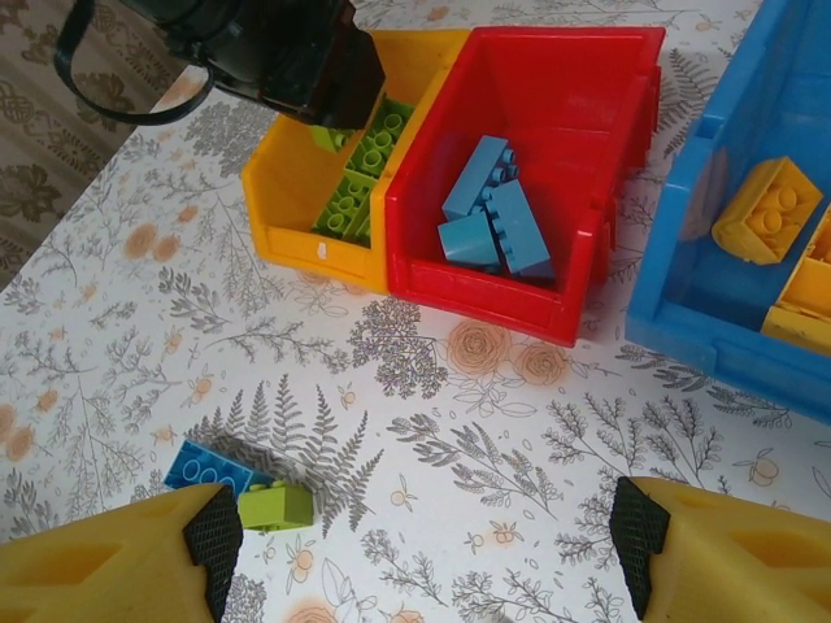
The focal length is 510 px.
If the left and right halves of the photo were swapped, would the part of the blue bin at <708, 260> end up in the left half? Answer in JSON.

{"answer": "yes"}

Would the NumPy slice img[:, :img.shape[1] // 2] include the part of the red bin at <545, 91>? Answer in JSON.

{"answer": "no"}

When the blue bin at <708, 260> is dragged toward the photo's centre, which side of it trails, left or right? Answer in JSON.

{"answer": "right"}

